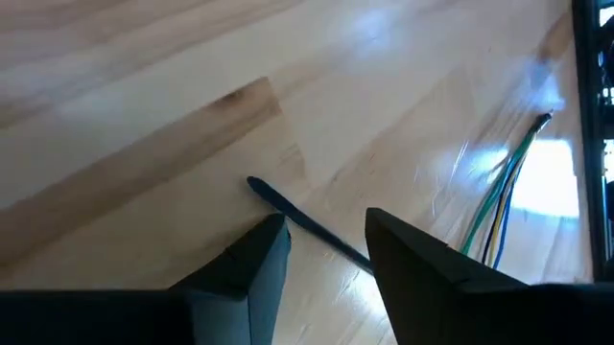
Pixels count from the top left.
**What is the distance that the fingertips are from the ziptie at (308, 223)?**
About 0.4in.

